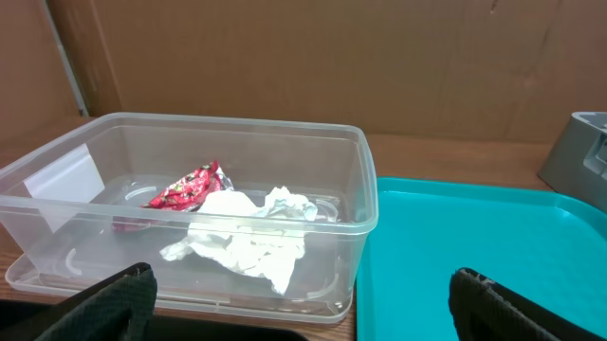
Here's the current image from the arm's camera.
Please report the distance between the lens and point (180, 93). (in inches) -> 25 in or so.
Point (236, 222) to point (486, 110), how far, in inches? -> Estimated: 21 in.
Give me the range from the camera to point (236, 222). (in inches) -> It's about 9 in away.
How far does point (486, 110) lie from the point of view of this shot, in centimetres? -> About 57 cm.
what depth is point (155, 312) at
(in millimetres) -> Its depth is about 262 mm.
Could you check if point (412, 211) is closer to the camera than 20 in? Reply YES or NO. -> YES
